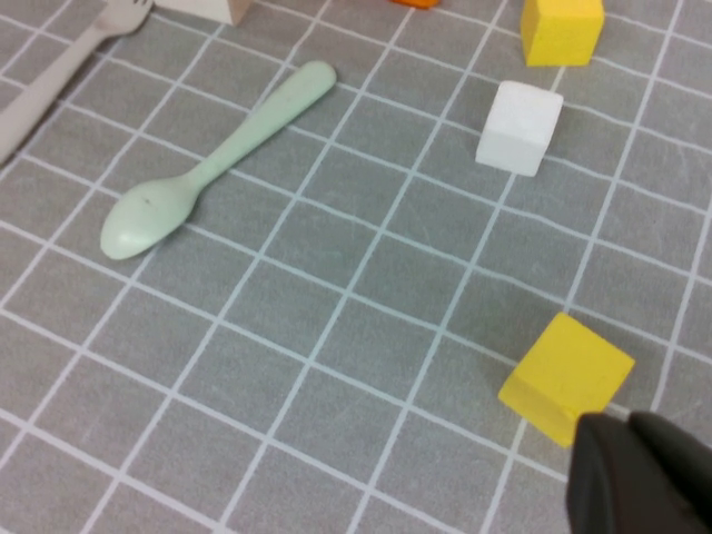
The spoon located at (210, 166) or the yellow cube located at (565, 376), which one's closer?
The yellow cube

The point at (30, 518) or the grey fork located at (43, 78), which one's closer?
The point at (30, 518)

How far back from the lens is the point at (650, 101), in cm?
37.0 cm

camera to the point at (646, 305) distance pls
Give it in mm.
315 mm

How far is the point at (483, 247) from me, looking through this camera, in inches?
13.0 in

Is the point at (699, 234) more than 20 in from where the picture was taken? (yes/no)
No

